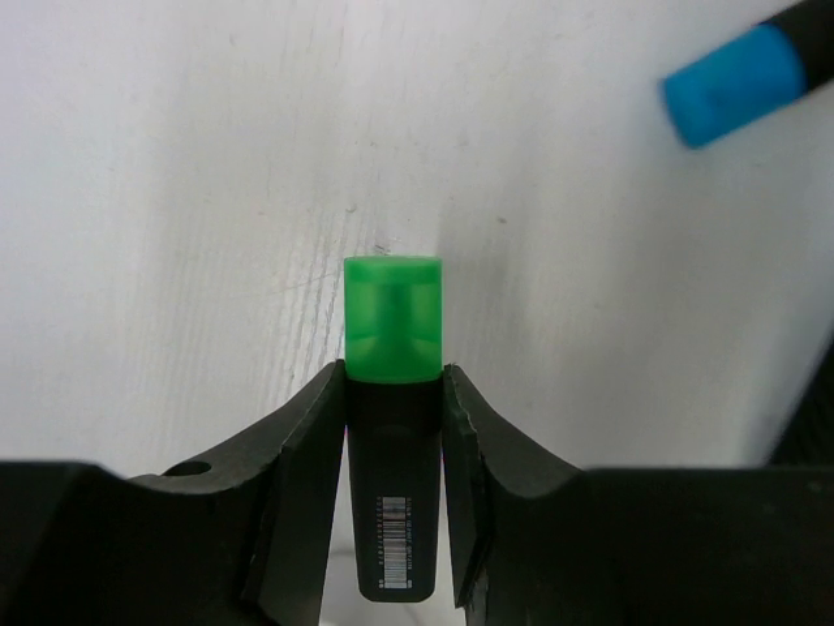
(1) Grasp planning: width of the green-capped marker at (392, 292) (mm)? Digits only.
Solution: 26
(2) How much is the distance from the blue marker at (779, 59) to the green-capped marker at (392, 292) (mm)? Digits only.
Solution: 151
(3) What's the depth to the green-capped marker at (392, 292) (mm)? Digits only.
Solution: 133
